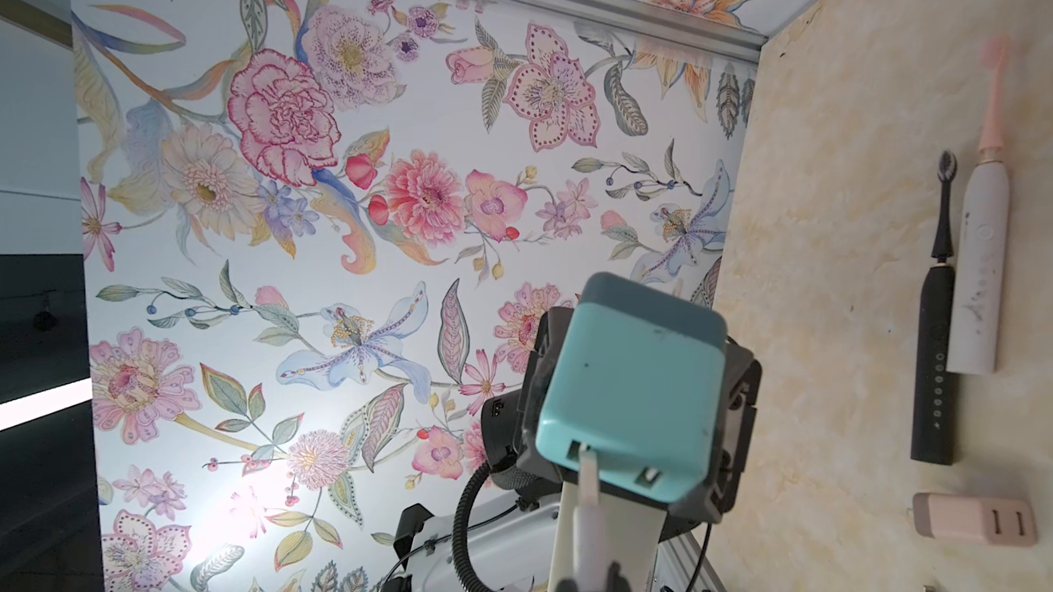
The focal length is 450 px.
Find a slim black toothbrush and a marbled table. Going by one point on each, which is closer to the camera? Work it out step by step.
Slim black toothbrush: at (935, 359), depth ≈ 32.0 cm
Marbled table: at (864, 178), depth ≈ 42.6 cm
Depths: 32.0 < 42.6
Closer: slim black toothbrush
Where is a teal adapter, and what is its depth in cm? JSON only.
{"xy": [630, 387], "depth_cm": 9.9}
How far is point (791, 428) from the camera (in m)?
0.50
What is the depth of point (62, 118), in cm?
63.3
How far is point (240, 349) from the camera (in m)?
0.70
